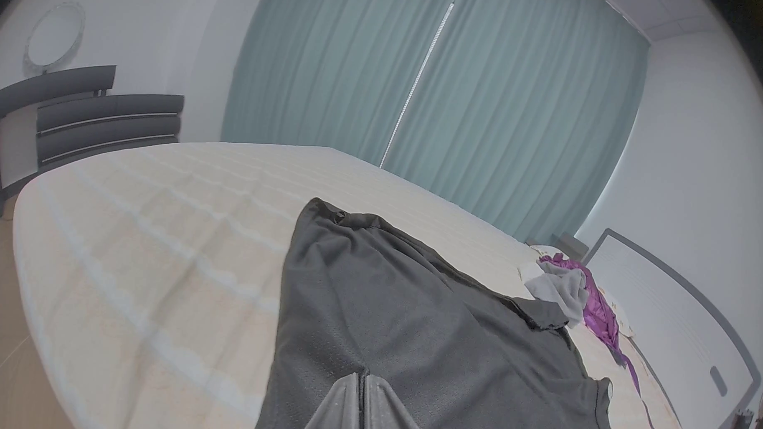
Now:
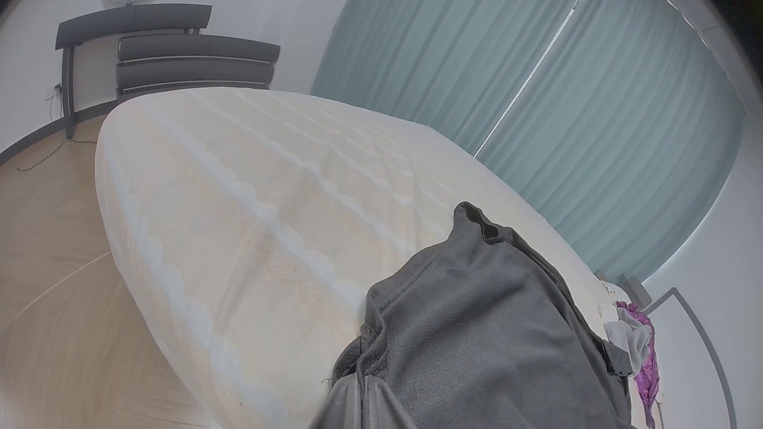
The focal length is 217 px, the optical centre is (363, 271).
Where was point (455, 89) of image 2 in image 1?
[350, 105]
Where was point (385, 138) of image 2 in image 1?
[247, 166]
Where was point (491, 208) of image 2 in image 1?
[362, 203]
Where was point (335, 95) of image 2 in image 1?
[243, 134]
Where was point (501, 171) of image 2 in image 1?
[409, 173]
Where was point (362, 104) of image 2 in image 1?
[269, 138]
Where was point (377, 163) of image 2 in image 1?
[215, 190]
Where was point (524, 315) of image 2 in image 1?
[339, 292]
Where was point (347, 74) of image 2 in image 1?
[251, 112]
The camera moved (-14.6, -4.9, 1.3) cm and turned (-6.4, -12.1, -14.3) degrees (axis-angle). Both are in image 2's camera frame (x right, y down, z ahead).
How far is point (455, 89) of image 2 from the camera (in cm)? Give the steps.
Same point in image 1: (350, 105)
Lens distortion: too large to triangulate
Estimated depth ≈ 118.2 cm
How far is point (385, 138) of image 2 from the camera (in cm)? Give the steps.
Same point in image 1: (247, 166)
Lens distortion: too large to triangulate
Estimated depth ≈ 41.3 cm
